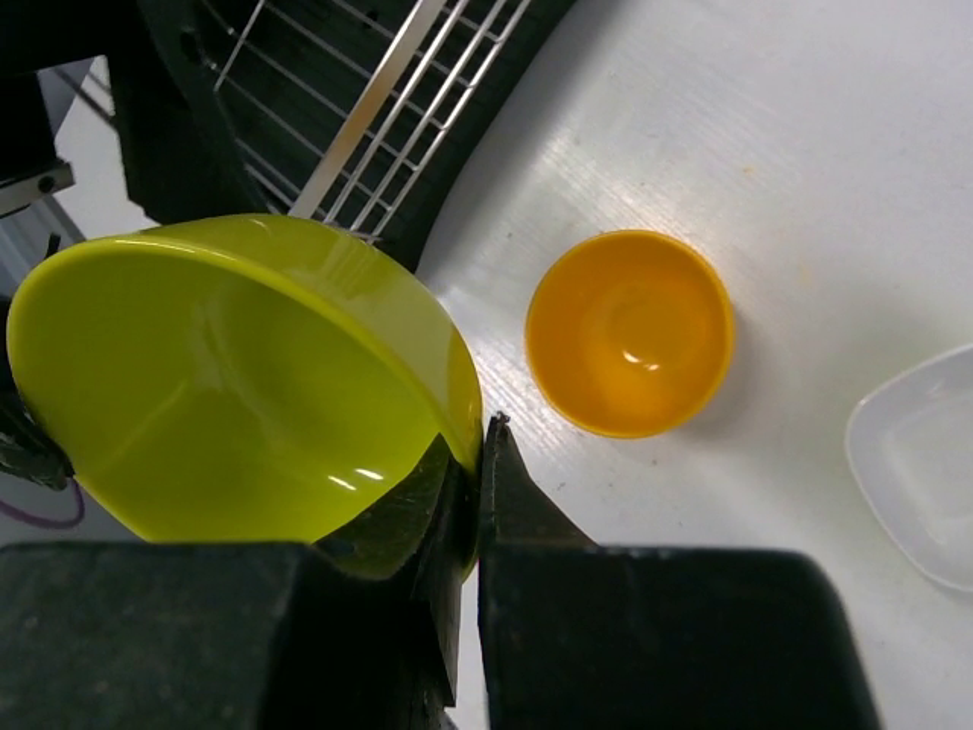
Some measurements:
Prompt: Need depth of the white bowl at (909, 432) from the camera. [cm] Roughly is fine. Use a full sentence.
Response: From the lens, the white bowl at (909, 432) is about 31 centimetres away.

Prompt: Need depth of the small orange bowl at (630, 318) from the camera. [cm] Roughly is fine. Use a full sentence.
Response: From the lens, the small orange bowl at (630, 318) is about 35 centimetres away.

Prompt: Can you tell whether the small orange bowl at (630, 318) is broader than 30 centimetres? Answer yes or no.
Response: no

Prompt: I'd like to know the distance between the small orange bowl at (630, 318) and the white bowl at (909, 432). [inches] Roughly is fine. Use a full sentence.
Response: distance from the small orange bowl at (630, 318) to the white bowl at (909, 432) is roughly 6 inches

